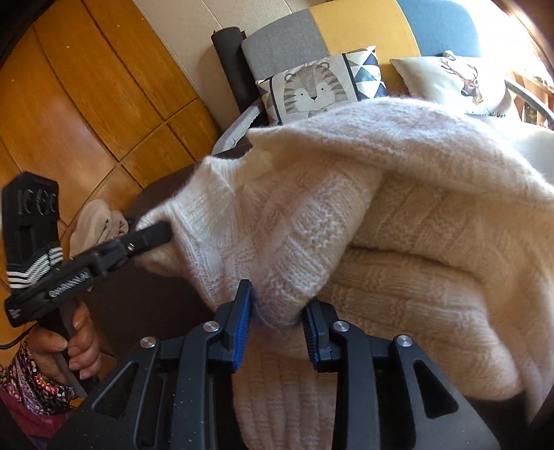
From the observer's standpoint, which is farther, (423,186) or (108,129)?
(108,129)

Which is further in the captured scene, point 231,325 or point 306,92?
point 306,92

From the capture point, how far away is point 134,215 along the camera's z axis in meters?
0.629

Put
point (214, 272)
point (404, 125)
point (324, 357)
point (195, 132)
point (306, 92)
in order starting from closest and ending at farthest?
point (324, 357) → point (404, 125) → point (214, 272) → point (306, 92) → point (195, 132)

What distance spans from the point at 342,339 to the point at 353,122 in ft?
0.363

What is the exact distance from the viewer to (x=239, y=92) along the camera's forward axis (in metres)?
0.939

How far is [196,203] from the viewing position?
16.7cm

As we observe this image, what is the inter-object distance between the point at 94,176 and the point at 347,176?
1032 millimetres

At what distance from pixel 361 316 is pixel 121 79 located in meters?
1.368

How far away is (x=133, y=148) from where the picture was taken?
2.794 feet

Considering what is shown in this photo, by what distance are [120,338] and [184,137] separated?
1194mm

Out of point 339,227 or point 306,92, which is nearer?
point 339,227

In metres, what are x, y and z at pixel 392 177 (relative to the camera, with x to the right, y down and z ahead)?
(0.061, -0.028, 0.095)

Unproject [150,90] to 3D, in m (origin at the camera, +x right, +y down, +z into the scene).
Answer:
(-0.710, -0.815, 0.885)

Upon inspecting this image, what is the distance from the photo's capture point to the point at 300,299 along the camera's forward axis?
0.299ft

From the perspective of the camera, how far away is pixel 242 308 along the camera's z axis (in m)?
0.089

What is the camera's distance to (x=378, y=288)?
0.098m

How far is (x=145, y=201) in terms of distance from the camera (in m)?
0.653

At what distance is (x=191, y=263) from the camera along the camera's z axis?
0.152 m

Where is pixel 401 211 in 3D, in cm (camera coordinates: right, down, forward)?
(6.6, -1.0, 9.4)

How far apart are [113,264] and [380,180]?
162 mm

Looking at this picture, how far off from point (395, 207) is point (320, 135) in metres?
0.059

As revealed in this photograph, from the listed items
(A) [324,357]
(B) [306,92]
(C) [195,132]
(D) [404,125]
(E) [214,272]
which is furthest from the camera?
(C) [195,132]
